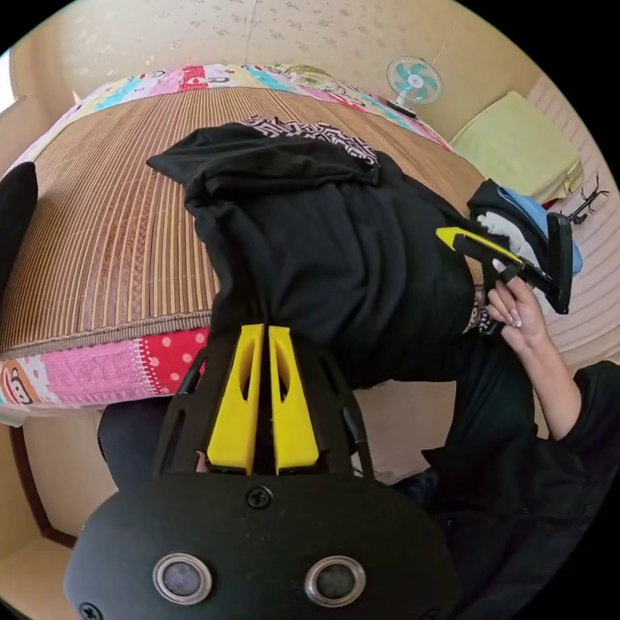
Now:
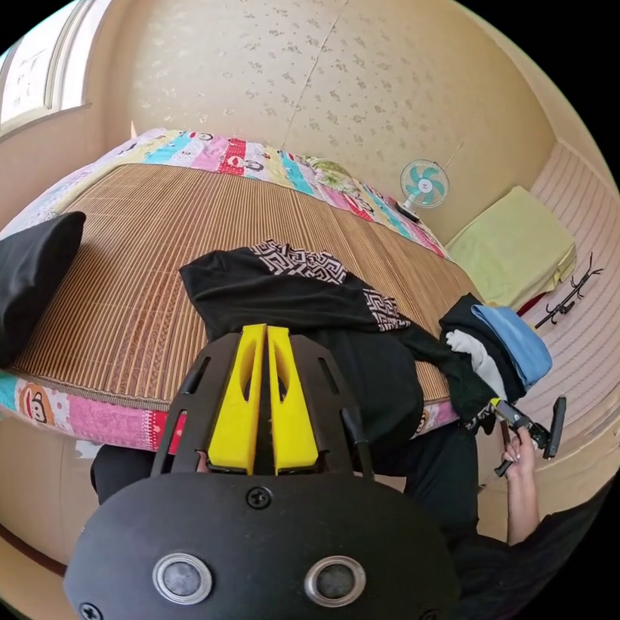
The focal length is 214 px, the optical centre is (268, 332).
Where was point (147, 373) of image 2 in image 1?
[127, 291]
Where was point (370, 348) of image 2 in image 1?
[408, 221]
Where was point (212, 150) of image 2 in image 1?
[167, 80]
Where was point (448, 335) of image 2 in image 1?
[480, 218]
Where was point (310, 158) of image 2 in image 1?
[279, 65]
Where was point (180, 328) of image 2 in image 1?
[162, 227]
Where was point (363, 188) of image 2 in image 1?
[348, 87]
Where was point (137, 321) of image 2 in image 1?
[107, 237]
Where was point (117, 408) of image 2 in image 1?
[97, 349]
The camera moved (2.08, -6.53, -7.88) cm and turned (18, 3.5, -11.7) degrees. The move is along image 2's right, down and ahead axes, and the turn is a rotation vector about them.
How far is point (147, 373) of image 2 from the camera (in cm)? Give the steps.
Match in image 1: (127, 291)
Lens distortion: too large to triangulate
Depth: about 25.2 cm
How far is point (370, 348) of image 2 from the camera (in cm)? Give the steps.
Match in image 1: (408, 221)
Lens distortion: too large to triangulate
Depth: about 37.8 cm
